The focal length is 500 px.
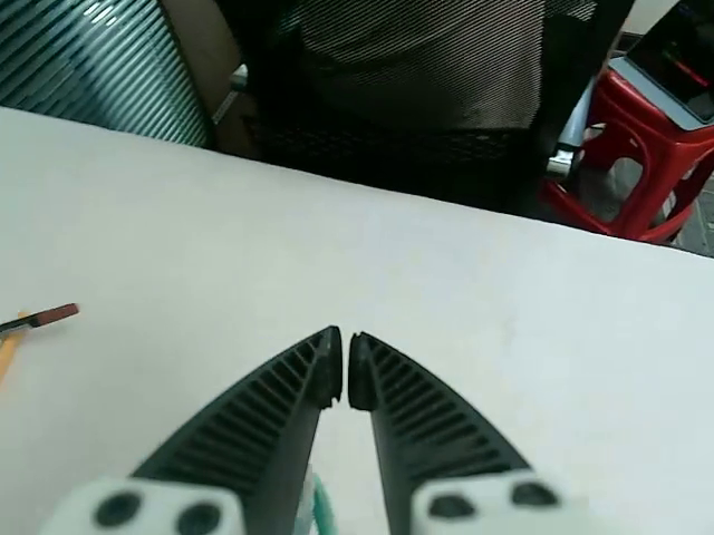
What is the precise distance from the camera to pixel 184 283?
1.334ft

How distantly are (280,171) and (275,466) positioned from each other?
41.9 cm

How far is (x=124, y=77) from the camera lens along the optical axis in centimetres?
108.7

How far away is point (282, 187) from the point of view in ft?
1.55

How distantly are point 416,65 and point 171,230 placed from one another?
30.7 centimetres

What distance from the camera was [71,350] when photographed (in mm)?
368

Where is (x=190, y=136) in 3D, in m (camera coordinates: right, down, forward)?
(-0.471, -0.349, 1.339)

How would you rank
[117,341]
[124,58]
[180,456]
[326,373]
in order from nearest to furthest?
[180,456], [326,373], [117,341], [124,58]

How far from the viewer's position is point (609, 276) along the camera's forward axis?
1.424 ft

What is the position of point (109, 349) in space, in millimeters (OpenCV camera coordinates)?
(-189, 60, 370)

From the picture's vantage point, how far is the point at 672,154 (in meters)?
1.04

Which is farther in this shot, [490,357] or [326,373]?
[490,357]

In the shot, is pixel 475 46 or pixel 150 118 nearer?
pixel 475 46

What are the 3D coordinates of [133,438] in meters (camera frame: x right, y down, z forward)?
(-0.156, 0.113, 0.335)

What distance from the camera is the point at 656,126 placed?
1053 mm

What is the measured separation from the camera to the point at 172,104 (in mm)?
1253

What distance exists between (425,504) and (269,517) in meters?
0.03

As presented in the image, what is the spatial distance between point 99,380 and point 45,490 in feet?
0.25

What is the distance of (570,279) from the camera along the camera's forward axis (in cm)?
43.0

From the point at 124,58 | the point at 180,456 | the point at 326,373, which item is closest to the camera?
the point at 180,456

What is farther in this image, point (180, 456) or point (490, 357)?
point (490, 357)

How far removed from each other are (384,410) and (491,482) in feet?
0.10

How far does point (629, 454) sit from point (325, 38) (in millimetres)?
491
